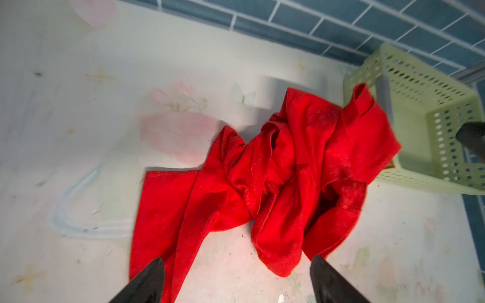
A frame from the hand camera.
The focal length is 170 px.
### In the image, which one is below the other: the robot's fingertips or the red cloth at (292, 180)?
The robot's fingertips

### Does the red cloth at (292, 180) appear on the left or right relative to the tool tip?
Right

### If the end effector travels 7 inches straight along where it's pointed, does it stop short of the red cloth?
No

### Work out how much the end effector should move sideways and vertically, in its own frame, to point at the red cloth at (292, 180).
Right by 2.9 inches; down by 1.9 inches

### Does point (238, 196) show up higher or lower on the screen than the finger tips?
Higher

